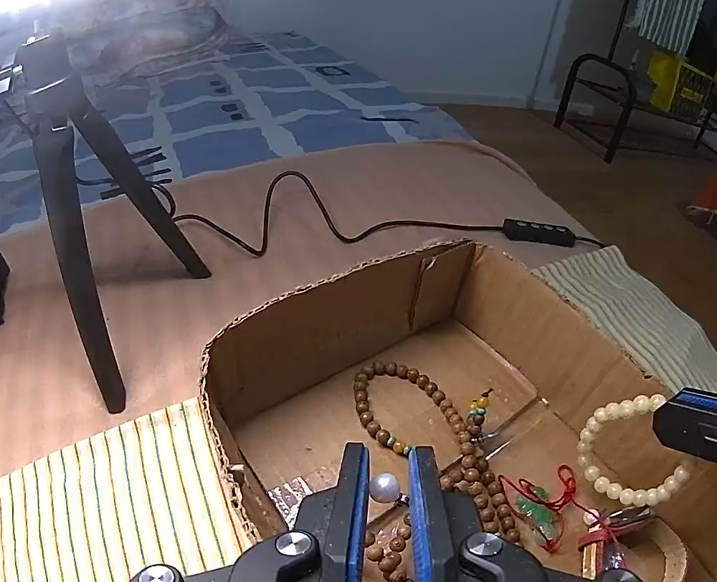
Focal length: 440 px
In this image, the depth of the black tripod at pixel (74, 209) is roughly 19 centimetres.
Of point (239, 307) and the red-corded green pendant at pixel (538, 511), nearest the camera position is the red-corded green pendant at pixel (538, 511).
Seen from the camera, the open cardboard box at pixel (312, 331) lies at a depth of 21 centimetres.
Measured from the camera, point (226, 484) is 13 centimetres away.
Measured from the camera, the farther of point (387, 315) and point (462, 132) is point (462, 132).
